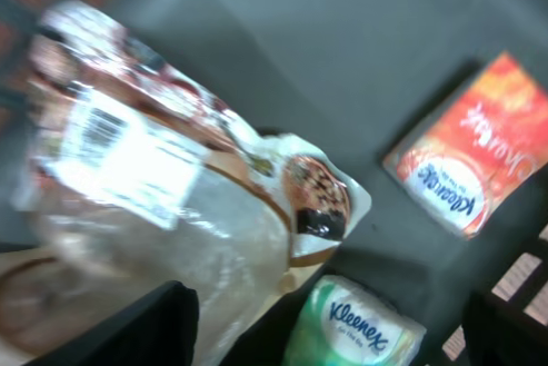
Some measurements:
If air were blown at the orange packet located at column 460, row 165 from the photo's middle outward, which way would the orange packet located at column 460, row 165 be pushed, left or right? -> right
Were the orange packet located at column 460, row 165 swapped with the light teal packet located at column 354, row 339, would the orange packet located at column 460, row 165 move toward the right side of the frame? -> no
